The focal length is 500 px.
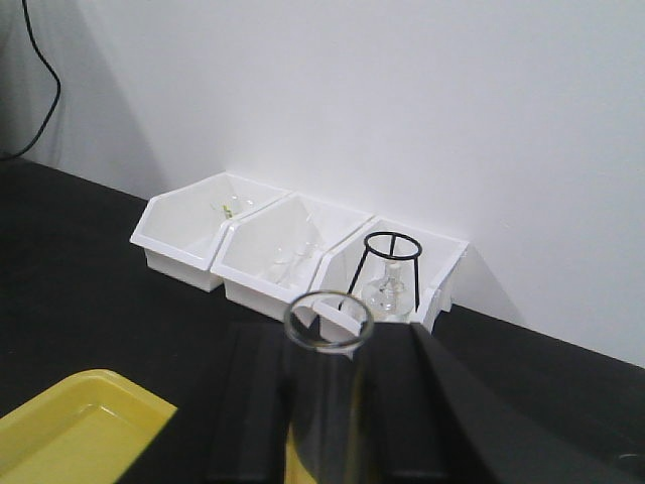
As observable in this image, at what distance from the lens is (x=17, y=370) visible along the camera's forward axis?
0.590 m

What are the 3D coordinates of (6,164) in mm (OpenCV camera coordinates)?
(-762, -152, 1206)

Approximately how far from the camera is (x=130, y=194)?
111.1cm

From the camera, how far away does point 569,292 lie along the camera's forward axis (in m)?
0.723

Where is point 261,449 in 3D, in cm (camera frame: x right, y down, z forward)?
(-0.9, 3.3, 7.4)

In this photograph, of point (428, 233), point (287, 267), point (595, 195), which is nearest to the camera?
point (595, 195)

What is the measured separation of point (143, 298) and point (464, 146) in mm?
524

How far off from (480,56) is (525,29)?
0.063 metres

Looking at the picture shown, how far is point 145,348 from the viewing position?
646 mm

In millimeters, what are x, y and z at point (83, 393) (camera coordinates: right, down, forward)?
(-262, 181, 548)

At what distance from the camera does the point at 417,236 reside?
795 mm

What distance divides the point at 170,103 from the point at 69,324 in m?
0.472

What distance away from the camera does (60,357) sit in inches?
24.32

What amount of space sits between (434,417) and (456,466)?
0.013 meters

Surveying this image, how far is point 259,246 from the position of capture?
2.647 feet

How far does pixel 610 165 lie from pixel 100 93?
37.30 inches

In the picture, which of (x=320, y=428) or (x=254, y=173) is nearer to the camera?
(x=320, y=428)

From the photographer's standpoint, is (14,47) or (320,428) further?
(14,47)

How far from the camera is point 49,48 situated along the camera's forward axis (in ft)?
3.518

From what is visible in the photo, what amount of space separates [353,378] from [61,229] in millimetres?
961

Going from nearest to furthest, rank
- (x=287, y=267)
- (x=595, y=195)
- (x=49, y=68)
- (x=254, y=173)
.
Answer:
1. (x=595, y=195)
2. (x=287, y=267)
3. (x=254, y=173)
4. (x=49, y=68)

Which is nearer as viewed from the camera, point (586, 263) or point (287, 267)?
point (586, 263)

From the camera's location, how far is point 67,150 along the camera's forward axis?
1163 millimetres
